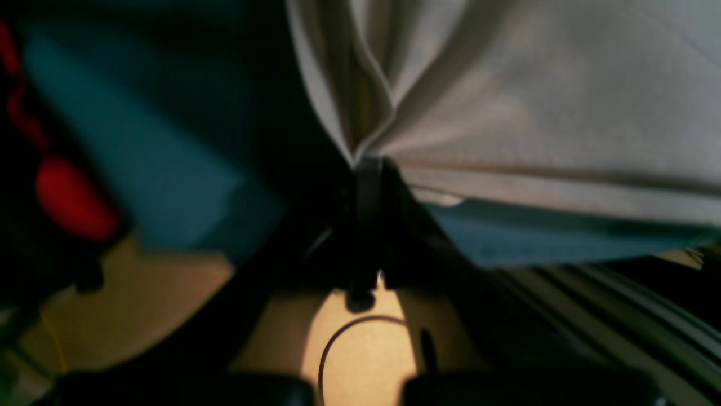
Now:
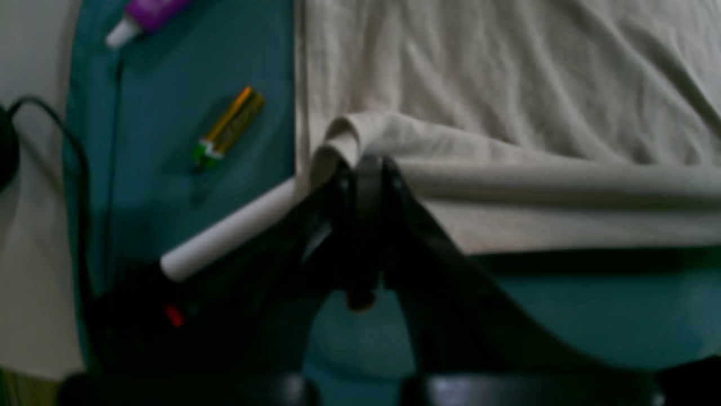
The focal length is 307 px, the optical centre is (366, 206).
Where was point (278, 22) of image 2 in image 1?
out of view
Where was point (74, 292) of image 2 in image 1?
out of view
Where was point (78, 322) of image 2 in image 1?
out of view
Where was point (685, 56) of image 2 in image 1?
out of view
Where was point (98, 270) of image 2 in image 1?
out of view
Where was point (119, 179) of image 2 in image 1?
out of view
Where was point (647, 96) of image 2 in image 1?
out of view
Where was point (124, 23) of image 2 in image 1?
out of view
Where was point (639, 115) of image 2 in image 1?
out of view
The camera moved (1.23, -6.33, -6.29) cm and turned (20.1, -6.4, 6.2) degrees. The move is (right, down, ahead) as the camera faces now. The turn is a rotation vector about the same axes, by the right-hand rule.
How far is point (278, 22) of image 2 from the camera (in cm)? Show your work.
Match in image 1: out of view, so can't triangulate
Depth by eye ≈ 18.1 cm
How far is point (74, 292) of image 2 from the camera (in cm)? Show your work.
Match in image 1: out of view, so can't triangulate
Depth by eye ≈ 16.3 cm
